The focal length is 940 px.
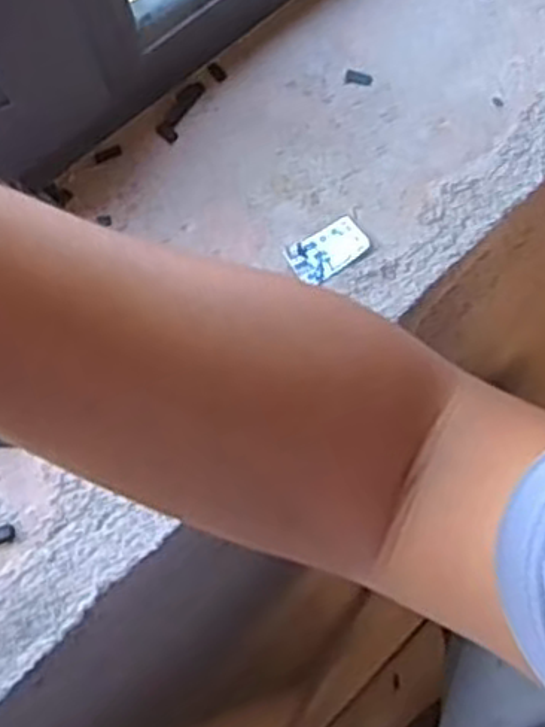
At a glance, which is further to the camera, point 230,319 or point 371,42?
point 371,42

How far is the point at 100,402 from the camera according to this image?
314 millimetres

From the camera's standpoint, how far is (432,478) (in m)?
0.336

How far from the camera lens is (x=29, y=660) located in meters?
0.518

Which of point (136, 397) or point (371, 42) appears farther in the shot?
point (371, 42)

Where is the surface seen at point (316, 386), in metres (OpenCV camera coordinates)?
(0.015, 0.008, 0.330)

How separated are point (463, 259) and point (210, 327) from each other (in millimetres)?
301

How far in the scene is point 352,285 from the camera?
57.4 cm

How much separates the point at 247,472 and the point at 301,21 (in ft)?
1.378

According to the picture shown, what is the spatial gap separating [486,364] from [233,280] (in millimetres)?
569

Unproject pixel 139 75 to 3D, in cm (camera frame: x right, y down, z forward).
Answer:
(-8.5, -18.3, 58.8)

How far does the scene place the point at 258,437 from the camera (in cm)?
32.8

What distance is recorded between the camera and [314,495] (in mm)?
338

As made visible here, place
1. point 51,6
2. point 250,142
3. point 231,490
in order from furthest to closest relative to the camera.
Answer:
point 250,142 > point 51,6 > point 231,490

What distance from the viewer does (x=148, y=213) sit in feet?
1.992

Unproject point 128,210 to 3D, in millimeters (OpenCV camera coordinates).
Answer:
(-93, -99, 609)

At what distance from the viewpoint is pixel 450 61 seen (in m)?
0.624

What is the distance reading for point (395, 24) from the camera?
63.7 cm

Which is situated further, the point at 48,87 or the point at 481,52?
the point at 481,52

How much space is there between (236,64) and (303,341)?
372 millimetres

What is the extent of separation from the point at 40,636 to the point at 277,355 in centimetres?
27.1

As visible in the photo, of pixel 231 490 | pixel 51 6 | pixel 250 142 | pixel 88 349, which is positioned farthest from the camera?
pixel 250 142

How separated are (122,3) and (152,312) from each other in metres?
0.318
